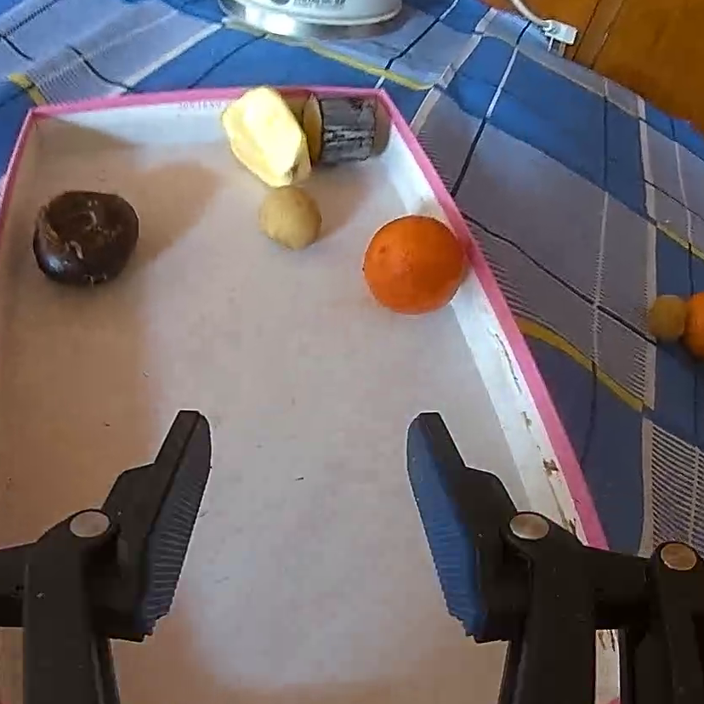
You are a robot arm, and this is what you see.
Q: To swap the small tan fruit @ (289, 218) and the tangerine @ (417, 259), which way should someone at the camera slide the tangerine @ (417, 259), right or left?
A: left
Q: Copying the photo's arrangement of the small tan fruit @ (289, 218) and the dark round fruit @ (86, 236) onto a shelf, which side would the small tan fruit @ (289, 218) occupy, left or right?
A: right
